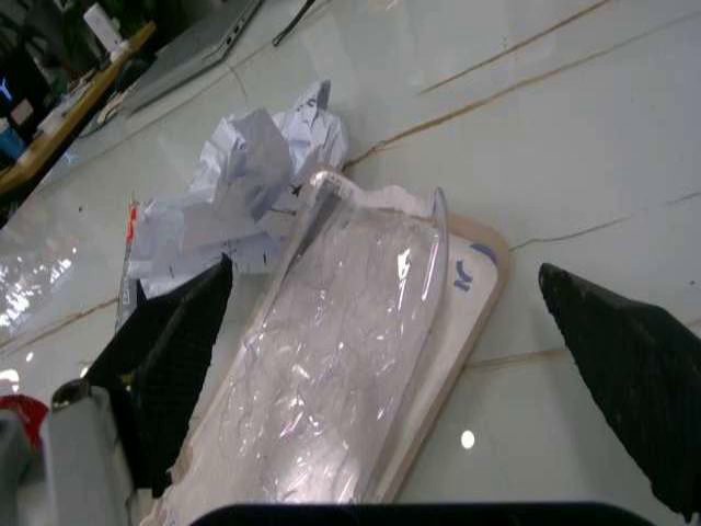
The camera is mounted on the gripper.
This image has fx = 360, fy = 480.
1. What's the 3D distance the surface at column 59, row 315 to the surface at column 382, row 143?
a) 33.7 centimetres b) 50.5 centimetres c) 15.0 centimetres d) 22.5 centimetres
a
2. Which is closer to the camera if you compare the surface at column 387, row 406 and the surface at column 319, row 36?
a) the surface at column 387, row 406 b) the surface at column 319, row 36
a
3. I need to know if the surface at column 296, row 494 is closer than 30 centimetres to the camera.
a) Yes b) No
a
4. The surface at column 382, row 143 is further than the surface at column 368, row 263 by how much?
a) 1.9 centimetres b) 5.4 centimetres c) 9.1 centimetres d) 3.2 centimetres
b
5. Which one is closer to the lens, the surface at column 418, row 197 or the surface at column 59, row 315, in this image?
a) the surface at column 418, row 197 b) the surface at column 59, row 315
a
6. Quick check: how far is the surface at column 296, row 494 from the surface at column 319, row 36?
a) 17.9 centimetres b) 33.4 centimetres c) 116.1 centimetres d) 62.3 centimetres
b
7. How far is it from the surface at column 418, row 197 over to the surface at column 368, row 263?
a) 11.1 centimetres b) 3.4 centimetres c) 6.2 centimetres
b
